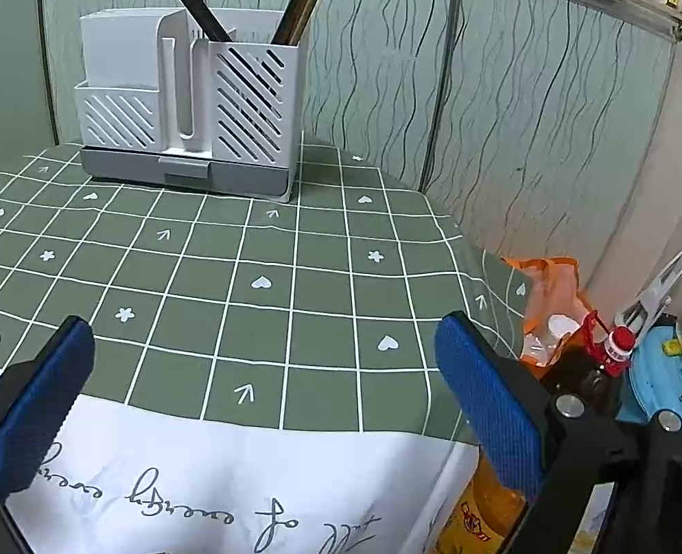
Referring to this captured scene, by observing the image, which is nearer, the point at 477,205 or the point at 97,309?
the point at 97,309

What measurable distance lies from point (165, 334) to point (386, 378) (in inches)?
6.14

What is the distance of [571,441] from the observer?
0.232 ft

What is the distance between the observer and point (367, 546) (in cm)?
23.6

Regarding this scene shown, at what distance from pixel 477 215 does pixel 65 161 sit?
69.9 centimetres

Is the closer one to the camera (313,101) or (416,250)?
(416,250)

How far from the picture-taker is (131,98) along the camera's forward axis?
35.0 cm

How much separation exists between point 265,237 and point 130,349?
16.2 cm

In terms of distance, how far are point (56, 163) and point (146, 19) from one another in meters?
0.23

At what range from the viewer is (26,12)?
607 millimetres

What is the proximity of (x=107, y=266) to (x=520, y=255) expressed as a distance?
0.76 meters

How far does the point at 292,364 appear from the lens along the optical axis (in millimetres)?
282

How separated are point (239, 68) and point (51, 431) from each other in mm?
341

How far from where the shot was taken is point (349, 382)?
278 mm

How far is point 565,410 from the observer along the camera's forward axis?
0.08 meters

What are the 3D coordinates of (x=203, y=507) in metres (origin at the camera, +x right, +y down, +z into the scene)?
(-0.066, 0.127, 0.194)

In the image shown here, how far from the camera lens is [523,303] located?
43.9 centimetres

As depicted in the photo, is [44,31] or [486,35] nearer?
[486,35]

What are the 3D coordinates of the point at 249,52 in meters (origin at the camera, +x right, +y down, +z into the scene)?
(-0.075, -0.194, 0.323)

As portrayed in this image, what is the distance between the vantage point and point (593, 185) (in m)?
0.69

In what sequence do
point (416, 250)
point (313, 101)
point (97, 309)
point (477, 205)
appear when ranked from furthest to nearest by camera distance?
point (477, 205), point (313, 101), point (416, 250), point (97, 309)

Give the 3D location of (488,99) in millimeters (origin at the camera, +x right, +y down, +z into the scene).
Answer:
(259, -283, 636)

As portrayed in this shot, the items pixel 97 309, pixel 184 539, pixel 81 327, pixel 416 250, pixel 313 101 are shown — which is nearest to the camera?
pixel 81 327
